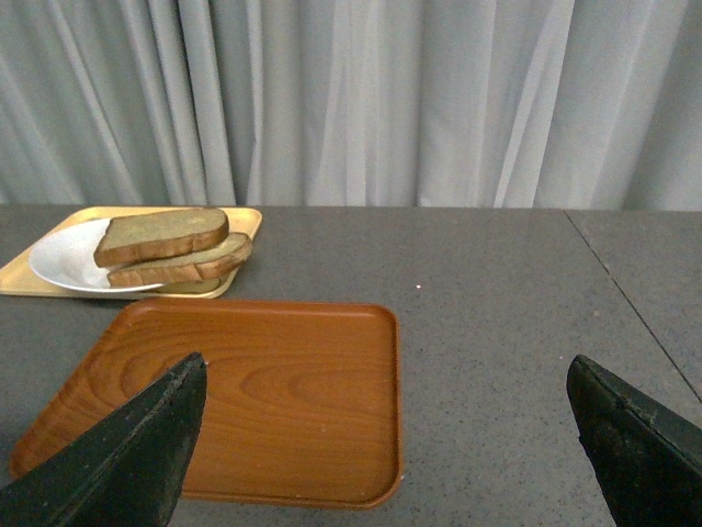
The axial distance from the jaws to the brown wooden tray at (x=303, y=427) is 0.176 m.
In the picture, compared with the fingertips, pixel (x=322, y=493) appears lower.
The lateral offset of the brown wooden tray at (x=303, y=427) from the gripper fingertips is 0.049 m left.
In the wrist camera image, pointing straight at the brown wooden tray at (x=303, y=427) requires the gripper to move down.
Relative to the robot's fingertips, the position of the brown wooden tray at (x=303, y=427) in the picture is lower.
